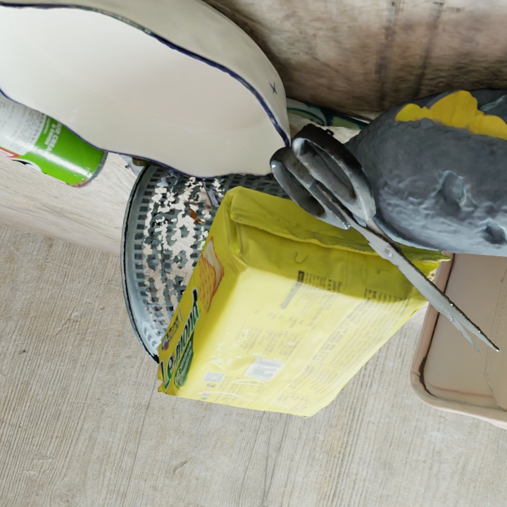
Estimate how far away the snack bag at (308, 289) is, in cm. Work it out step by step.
Edges: (217, 211), (426, 302)
Physical span: about 17.8 cm
Span in pixels = sqrt((426 - 217)^2 + (302 - 211)^2) = 228 px
Focal length: about 650 px
Depth = focal length * physical span / span in pixels = 650 * 17.8 / 228 = 50.7 cm
